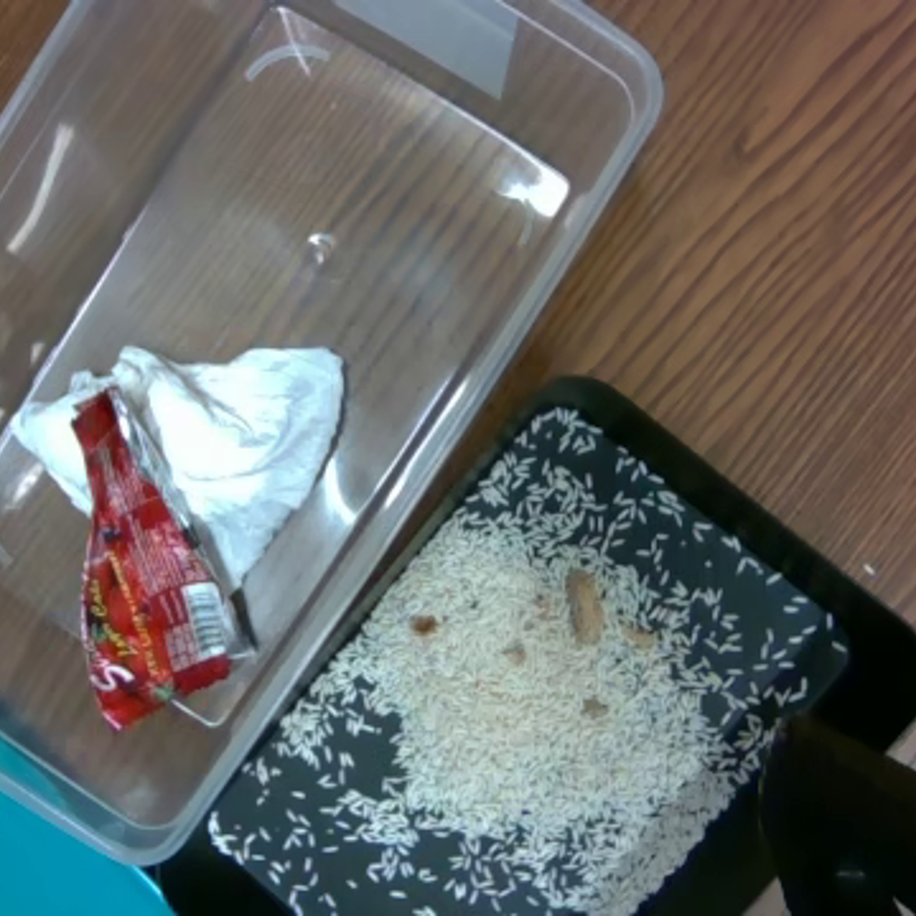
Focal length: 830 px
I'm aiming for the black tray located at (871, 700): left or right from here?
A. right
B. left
A.
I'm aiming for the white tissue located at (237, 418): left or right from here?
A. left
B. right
A.
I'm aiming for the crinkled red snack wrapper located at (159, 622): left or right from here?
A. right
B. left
B.
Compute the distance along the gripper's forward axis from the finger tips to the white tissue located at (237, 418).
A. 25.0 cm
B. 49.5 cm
A.
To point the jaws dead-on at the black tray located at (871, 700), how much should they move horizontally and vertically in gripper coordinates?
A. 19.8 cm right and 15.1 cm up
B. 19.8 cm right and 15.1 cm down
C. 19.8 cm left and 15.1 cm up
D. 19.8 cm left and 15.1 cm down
B.
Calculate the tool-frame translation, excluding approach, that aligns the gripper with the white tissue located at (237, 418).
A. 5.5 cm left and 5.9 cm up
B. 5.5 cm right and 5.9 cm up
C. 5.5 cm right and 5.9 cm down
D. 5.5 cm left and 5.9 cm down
D.
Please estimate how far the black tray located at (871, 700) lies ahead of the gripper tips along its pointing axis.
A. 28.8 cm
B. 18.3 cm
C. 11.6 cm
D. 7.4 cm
B.
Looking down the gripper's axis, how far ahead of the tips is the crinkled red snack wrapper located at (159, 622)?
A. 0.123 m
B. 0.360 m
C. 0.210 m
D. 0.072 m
C.
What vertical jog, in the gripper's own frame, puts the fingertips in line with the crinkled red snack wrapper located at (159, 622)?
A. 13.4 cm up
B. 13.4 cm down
B.
